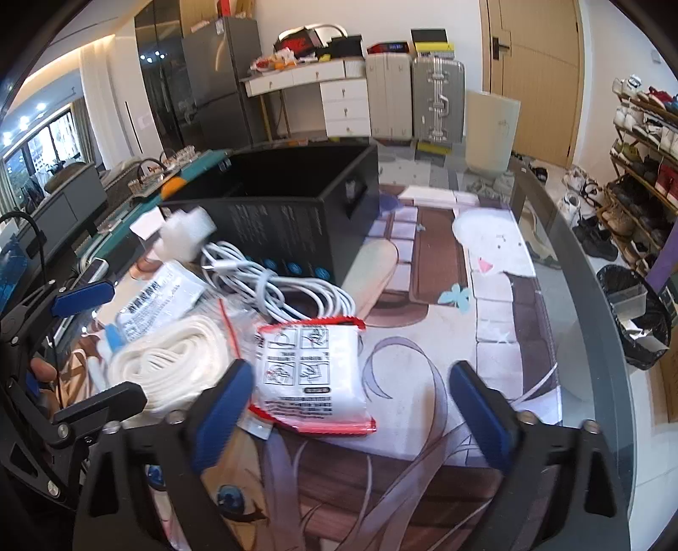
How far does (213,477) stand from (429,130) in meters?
1.910

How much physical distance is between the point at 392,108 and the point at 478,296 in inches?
70.25

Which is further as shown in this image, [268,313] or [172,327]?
[268,313]

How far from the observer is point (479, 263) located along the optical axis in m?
0.197

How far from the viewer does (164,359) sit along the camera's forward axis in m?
0.118

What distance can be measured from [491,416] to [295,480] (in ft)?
0.318

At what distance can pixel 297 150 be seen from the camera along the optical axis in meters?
0.229

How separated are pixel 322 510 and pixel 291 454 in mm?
34

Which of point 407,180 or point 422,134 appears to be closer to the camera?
point 407,180

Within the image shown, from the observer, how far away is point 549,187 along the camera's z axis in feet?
4.134

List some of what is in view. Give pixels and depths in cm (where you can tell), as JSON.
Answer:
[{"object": "open black box", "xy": [296, 207], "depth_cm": 14.1}, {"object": "red-edged white packet", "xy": [313, 377], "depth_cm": 11.7}, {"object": "bagged white rope coil", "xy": [169, 364]}, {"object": "bin", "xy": [635, 313]}]

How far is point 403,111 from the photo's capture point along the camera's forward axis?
4.640 feet

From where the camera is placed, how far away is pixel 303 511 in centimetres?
9.2

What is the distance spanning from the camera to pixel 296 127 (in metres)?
2.085

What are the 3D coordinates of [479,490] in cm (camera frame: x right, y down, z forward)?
(6.4, 9.7, 9.0)

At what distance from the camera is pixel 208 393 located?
0.263 ft

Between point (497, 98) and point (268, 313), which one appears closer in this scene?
point (268, 313)

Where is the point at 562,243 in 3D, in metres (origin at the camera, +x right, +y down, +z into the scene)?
(0.234, -0.057, 0.213)
